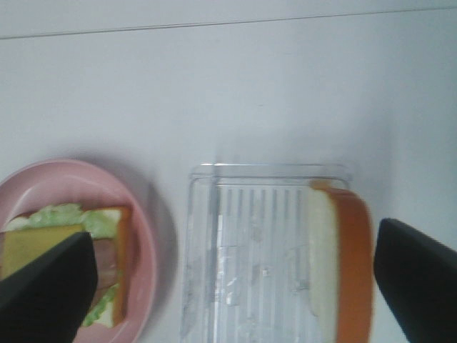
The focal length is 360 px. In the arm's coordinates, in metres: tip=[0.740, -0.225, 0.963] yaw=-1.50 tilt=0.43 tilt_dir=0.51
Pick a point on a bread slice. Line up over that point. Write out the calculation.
Bread slice: at (339, 258)
Spot straight below the gripper: (266, 197)
Error right in the picture: about 0.048 m
Error up in the picture: about -0.022 m
Picture right, in the arm's axes = (cos(yaw), sin(yaw)) = (cos(-1.50), sin(-1.50)) = (0.071, -0.997)
Picture up, in the arm's axes = (-sin(yaw), cos(yaw)) = (0.997, 0.071)
Move = error right * picture right + error up * picture up = 0.048 * (0.071, -0.997) + (-0.022) * (0.997, 0.071) = (-0.019, -0.049) m
New position = tip + move = (0.740, -0.225) + (-0.019, -0.049) = (0.721, -0.274) m
Length of the move = sqrt((-0.019)^2 + (-0.049)^2) = 0.053 m
Lined up before moving (within 0.02 m)? 0.053 >= 0.02, so no
